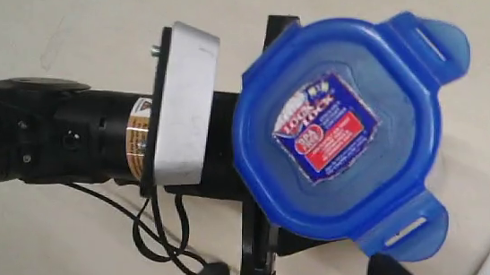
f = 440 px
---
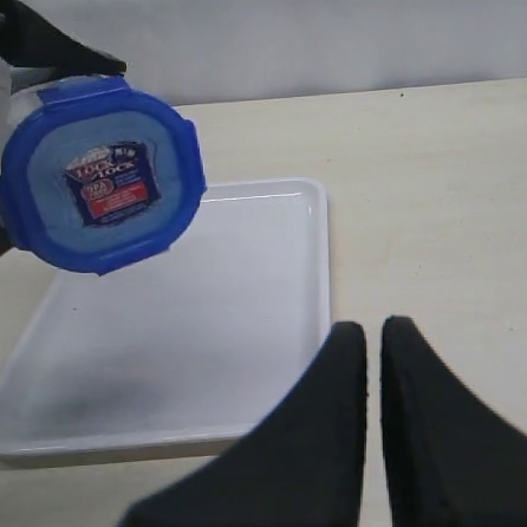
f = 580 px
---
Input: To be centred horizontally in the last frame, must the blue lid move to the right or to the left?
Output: right
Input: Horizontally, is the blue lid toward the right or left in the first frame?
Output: right
